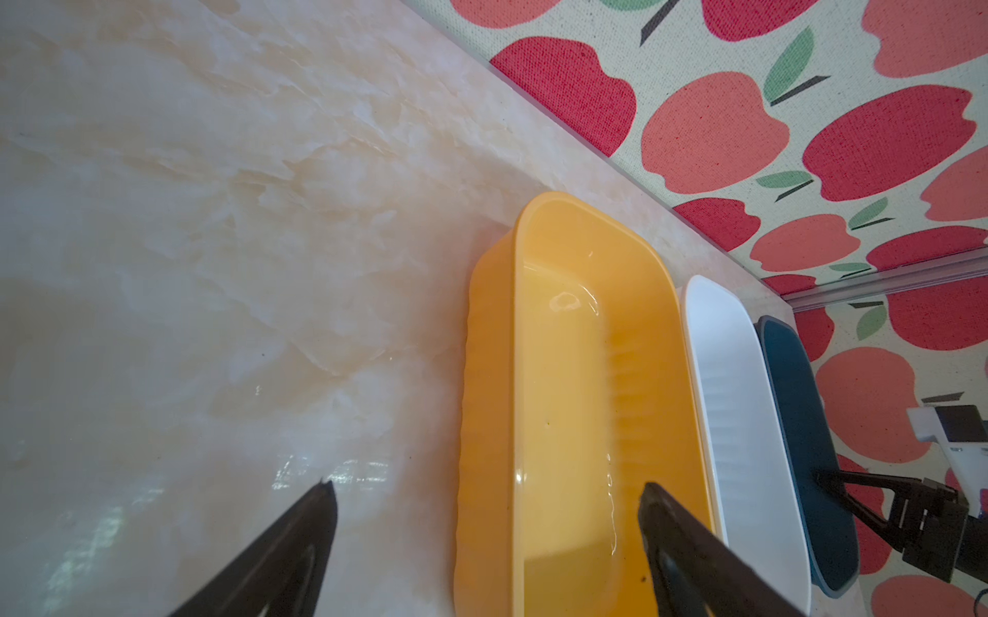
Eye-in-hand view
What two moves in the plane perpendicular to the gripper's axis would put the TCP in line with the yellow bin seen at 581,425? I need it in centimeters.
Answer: Go 7.3 cm to the right and 10.5 cm down.
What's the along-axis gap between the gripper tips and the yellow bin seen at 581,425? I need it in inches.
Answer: That'd be 5.1 in.
